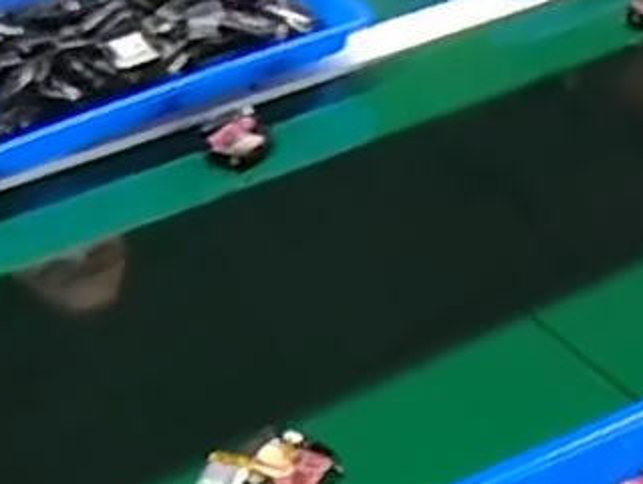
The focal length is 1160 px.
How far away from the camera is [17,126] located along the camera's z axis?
744 millimetres

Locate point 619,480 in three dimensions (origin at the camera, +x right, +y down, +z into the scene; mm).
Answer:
(131, 105, 502)

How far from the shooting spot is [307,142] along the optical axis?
0.767 m

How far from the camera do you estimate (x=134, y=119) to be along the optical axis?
0.759 meters

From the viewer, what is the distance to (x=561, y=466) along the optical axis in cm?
50.9

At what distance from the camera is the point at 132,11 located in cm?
81.1

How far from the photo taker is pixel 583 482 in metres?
0.499

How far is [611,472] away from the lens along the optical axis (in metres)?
0.504

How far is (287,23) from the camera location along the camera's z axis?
2.729 feet

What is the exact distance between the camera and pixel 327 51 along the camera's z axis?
808mm
